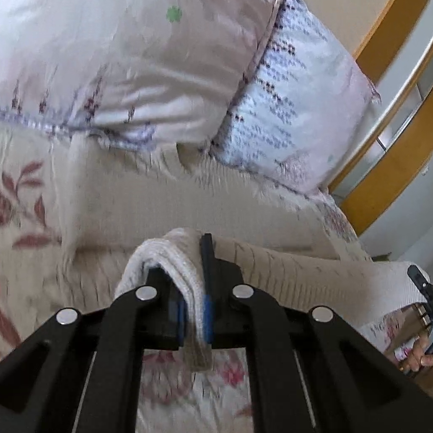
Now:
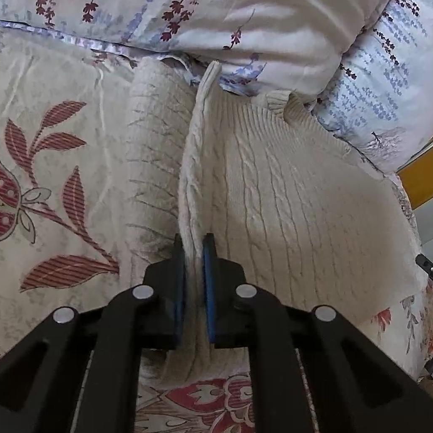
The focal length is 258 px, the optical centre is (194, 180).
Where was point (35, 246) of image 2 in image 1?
[20, 229]
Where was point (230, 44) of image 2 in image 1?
[128, 118]
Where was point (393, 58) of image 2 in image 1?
[275, 96]
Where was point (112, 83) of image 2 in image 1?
[59, 151]
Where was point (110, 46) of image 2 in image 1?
[57, 127]
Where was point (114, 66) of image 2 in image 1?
[59, 140]
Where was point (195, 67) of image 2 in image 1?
[110, 135]
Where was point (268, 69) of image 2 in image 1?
[158, 129]
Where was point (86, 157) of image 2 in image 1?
[46, 190]
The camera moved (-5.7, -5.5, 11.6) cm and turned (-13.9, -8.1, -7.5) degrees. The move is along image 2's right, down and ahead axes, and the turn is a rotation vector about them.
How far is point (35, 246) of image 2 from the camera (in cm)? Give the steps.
In image 1: (20, 229)
Lens distortion: too large to triangulate
Depth by eye ~ 10.1 cm
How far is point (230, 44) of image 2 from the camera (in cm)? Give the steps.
In image 1: (128, 118)
Lens distortion: too large to triangulate
Depth by eye ~ 19.5 cm
